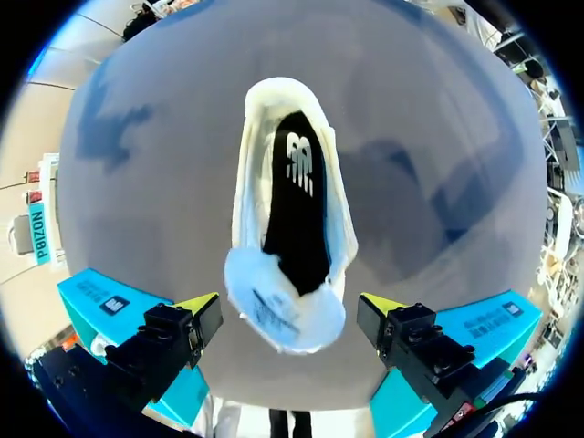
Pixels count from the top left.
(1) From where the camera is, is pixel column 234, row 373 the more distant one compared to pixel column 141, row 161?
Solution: yes
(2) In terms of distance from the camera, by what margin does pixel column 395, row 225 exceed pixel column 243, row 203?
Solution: 3.1 inches
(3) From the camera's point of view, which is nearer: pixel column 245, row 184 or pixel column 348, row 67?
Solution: pixel column 245, row 184
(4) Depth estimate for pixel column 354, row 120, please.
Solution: 7.9 inches
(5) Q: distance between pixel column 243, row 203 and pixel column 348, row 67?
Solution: 8.9 inches
